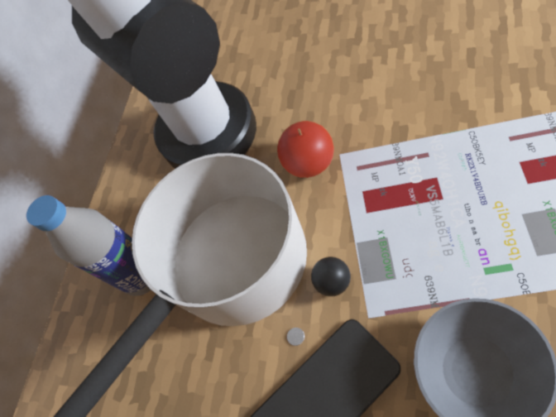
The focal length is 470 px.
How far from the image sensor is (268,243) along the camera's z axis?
0.552 meters

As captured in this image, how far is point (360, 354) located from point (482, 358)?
0.118 m

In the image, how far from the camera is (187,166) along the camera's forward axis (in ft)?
1.701

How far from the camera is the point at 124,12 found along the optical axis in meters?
0.422

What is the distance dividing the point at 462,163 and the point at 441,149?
0.101 feet

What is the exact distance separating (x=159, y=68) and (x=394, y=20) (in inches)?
14.88

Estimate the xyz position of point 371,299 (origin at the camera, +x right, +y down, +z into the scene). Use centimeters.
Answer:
(10.1, 9.8, 49.8)

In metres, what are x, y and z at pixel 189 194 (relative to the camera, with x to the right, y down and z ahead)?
(-0.104, -0.016, 0.556)

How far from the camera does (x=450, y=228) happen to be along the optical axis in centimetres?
51.2

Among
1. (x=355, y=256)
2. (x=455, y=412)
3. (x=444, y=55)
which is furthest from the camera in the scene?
(x=444, y=55)

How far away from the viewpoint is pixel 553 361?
1.288ft

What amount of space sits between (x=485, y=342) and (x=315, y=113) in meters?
0.350

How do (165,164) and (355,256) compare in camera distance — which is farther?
(165,164)

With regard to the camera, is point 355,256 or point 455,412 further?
point 355,256

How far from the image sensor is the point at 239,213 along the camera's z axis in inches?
22.82

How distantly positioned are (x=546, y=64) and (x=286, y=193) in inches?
15.20

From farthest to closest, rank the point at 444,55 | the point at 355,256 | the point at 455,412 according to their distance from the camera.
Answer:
the point at 444,55 > the point at 355,256 > the point at 455,412

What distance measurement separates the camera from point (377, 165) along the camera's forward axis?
56.9cm

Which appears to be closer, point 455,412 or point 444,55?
point 455,412

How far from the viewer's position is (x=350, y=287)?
51.0 centimetres

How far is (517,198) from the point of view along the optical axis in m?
0.509

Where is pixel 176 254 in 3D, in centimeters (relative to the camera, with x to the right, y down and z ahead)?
(-12.4, 5.6, 57.5)

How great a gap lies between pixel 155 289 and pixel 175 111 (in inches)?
8.24
